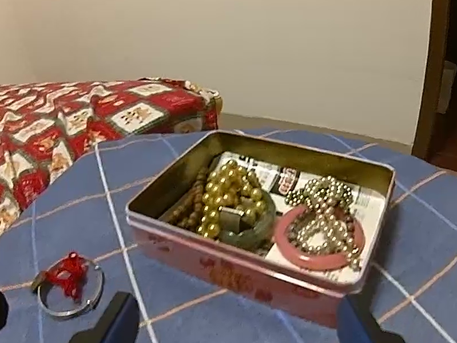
Input: is the pink tin box at (x=308, y=294) less than 310mm across
Return a boolean.
Output: True
Input: Horizontally speaking, does the pink tin box at (x=308, y=294) need to move left or right to be in the middle of the image?
Output: Left
